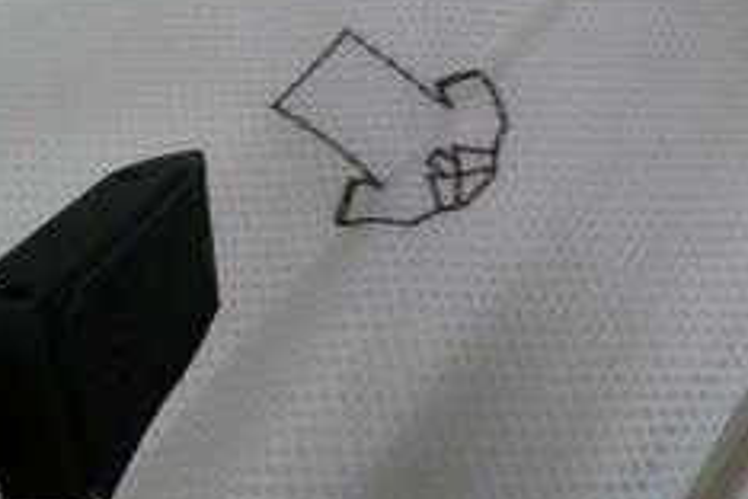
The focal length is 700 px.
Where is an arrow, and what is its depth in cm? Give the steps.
Position in the image: (417, 132)
Endpoints: (342, 153), (485, 74)
Apparent size = sqrt((485 - 342)^2 + (153 - 74)^2) = 163 px
True size ≈ 4.9 cm
Depth = focal length * true size / apparent size = 700 * 4.9 / 163 = 21.0 cm
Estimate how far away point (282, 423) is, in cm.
17.4
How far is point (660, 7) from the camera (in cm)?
22.4
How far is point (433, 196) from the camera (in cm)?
19.7
